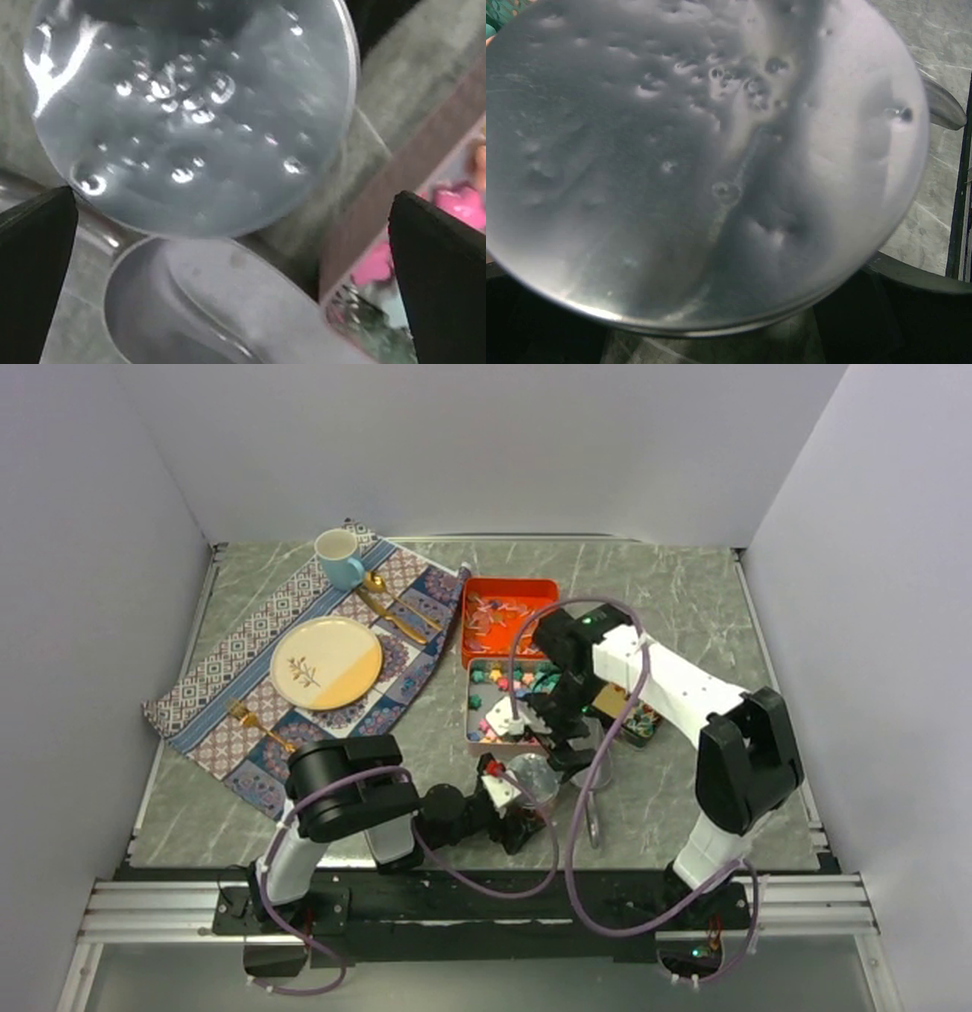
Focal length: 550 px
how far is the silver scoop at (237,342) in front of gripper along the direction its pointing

1.7 cm

